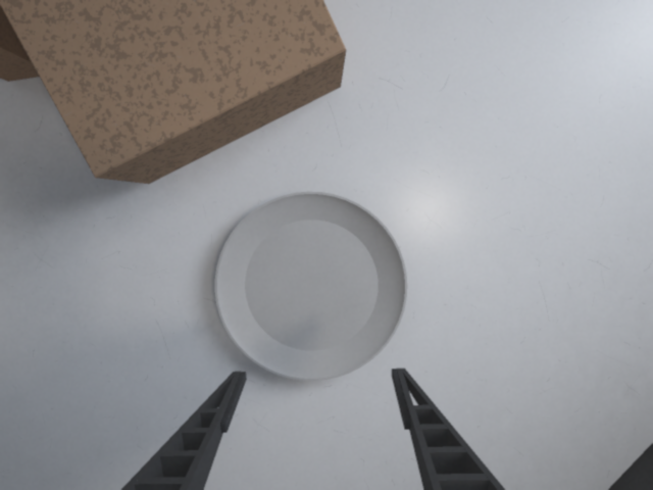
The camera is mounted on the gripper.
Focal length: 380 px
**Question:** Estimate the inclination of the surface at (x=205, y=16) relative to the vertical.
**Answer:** approx. 90°

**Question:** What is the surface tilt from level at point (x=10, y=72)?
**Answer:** approx. 90°

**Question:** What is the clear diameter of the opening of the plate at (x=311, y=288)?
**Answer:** approx. 12.9 cm

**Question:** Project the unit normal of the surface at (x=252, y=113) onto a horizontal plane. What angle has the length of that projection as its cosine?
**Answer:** approx. 0°

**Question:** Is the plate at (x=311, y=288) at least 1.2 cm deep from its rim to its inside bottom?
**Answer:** no

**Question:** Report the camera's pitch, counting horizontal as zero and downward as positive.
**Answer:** approx. 84°

